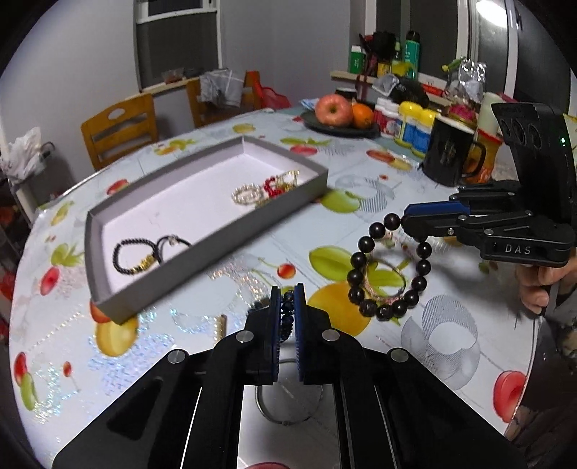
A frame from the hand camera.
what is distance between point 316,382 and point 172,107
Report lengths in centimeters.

138.9

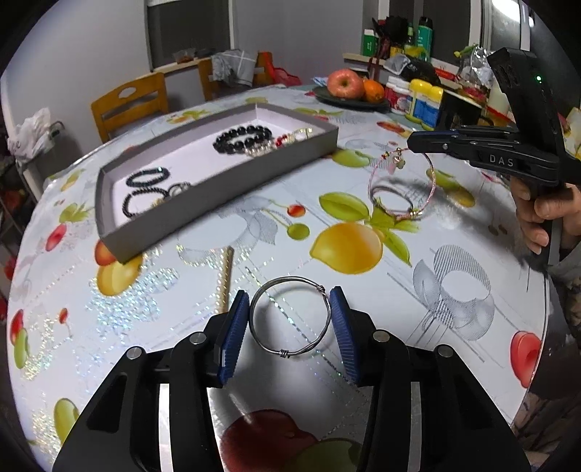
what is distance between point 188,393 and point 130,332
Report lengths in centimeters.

11.5

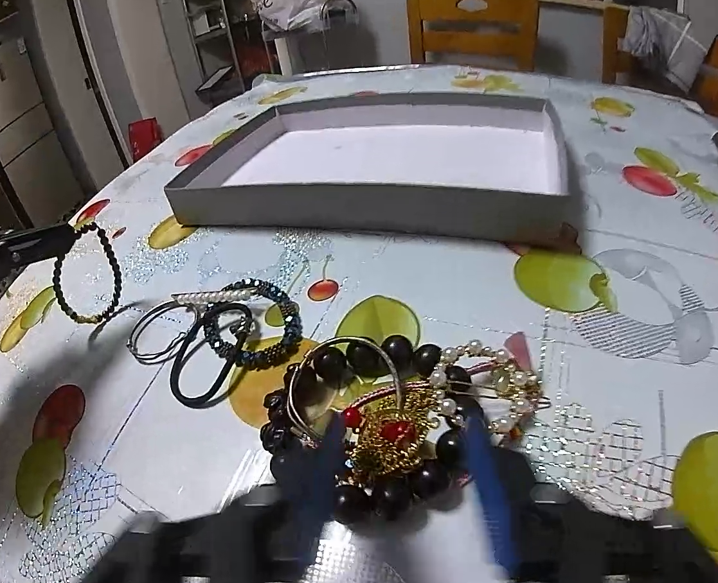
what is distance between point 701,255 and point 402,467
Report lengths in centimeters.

23.7

